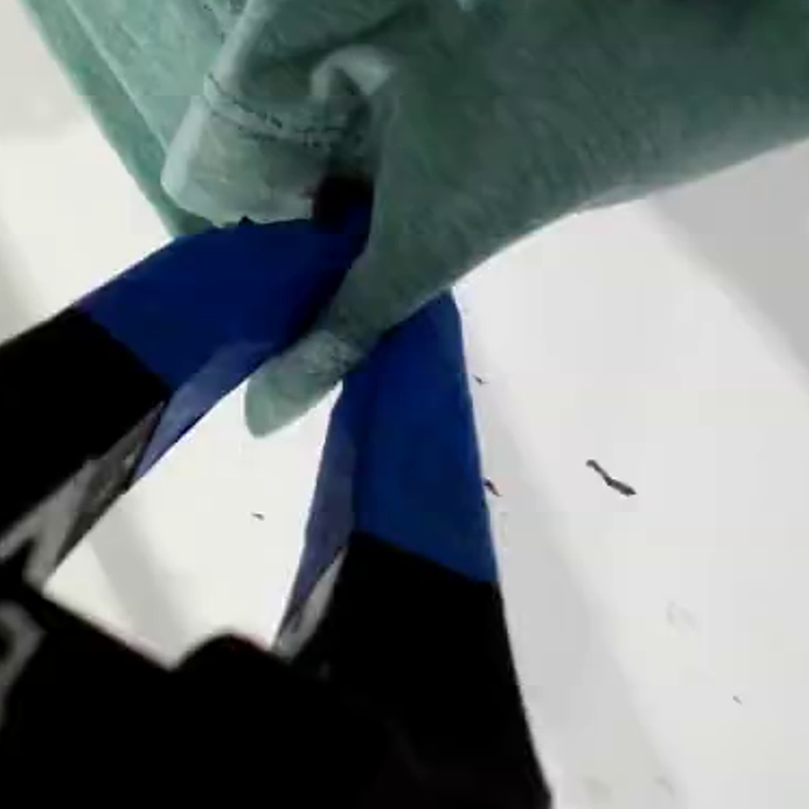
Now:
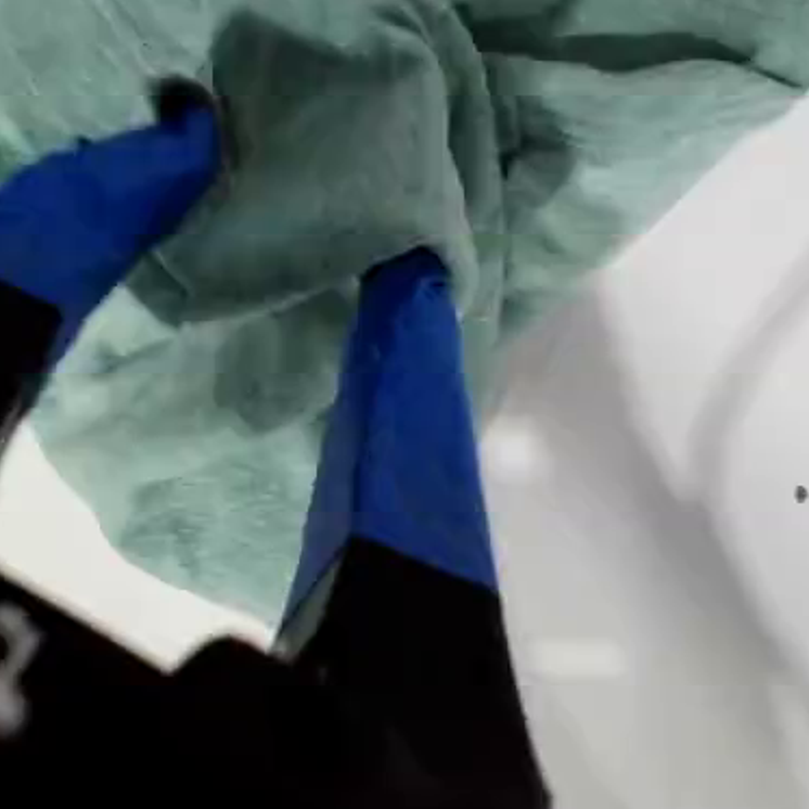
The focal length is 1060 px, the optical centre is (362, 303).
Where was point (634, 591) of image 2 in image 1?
out of view
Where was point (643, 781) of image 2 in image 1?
out of view
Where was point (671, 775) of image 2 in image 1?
out of view
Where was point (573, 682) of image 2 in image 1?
out of view
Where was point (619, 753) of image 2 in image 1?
out of view
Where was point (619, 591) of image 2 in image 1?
out of view
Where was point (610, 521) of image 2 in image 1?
out of view
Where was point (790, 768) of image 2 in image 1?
out of view
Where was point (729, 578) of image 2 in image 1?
out of view
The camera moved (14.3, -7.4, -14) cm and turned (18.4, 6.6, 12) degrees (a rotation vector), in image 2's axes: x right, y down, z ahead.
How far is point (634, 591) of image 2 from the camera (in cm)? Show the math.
In image 1: out of view, so can't triangulate
Estimated depth ≈ 22.5 cm
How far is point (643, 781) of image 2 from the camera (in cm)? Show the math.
In image 1: out of view, so can't triangulate
Estimated depth ≈ 24.2 cm
